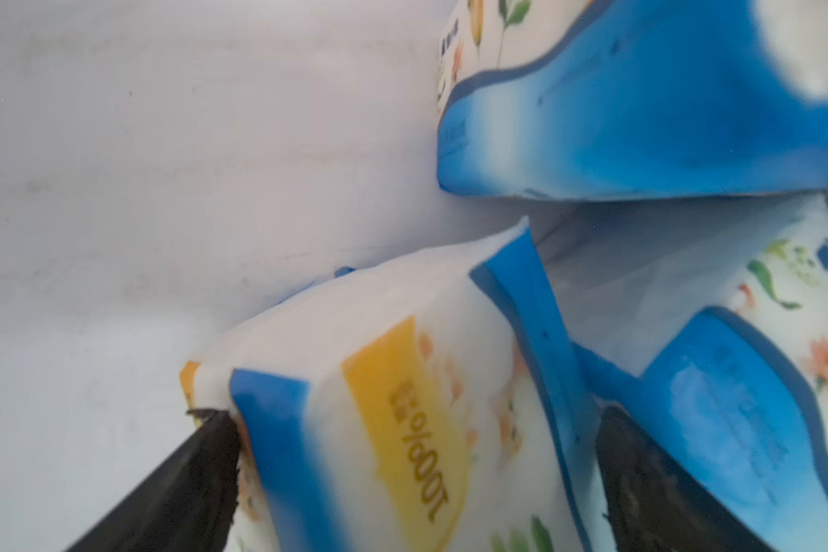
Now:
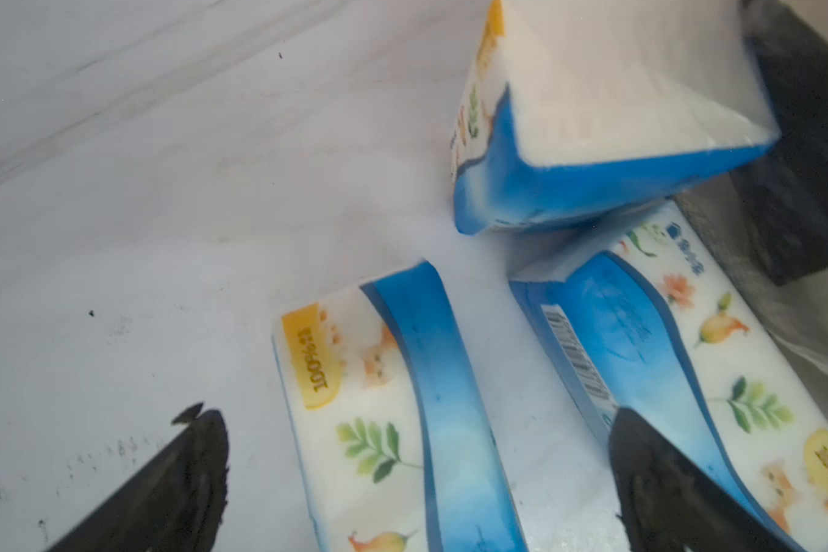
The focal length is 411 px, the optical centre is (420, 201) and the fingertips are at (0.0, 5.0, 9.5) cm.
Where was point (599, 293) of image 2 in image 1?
[706, 392]
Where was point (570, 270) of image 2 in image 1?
[653, 348]
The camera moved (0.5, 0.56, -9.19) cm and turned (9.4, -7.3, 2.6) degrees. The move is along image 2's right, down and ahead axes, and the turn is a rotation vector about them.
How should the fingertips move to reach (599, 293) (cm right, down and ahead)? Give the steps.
Same point in image 1: (706, 392)
Lens distortion: small
Corrected for the turn = (706, 392) rotated by (-9.4, 7.3, -2.6) degrees = (841, 493)
Parallax in x = 841 - 599 = 242 px
Pixels from centre = 841 - 420 = 421 px
Depth = (focal length × move right - pixels from centre × move ahead) / parallax = (411 × 0.5 - 421 × (-9.19)) / 242 = (205.5 - (-3868.99)) / 242 = 4074.49 / 242 = 16.8 cm
Right of the camera ≈ 7.3 cm
Down from the camera ≈ 3.5 cm
From the fingertips = (right, down, depth) - fingertips = (7.3, 3.5, 16.8) - (0.0, 5.0, 9.5) = (7.3, -1.5, 7.3) cm
Is that point where the fingertips would close? no
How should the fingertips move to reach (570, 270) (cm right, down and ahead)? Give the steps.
Same point in image 1: (653, 348)
Lens distortion: small
Corrected for the turn = (653, 348) rotated by (-9.4, 7.3, -2.6) degrees = (761, 434)
Parallax in x = 761 - 570 = 191 px
Pixels from centre = 761 - 420 = 341 px
Depth = (focal length × move right - pixels from centre × move ahead) / parallax = (411 × 0.5 - 341 × (-9.19)) / 191 = (205.5 - (-3133.79)) / 191 = 3339.29 / 191 = 17.5 cm
Right of the camera ≈ 6.4 cm
Down from the camera ≈ 2.7 cm
From the fingertips = (right, down, depth) - fingertips = (6.4, 2.7, 17.5) - (0.0, 5.0, 9.5) = (6.4, -2.3, 8.0) cm
Is that point where the fingertips would close? no
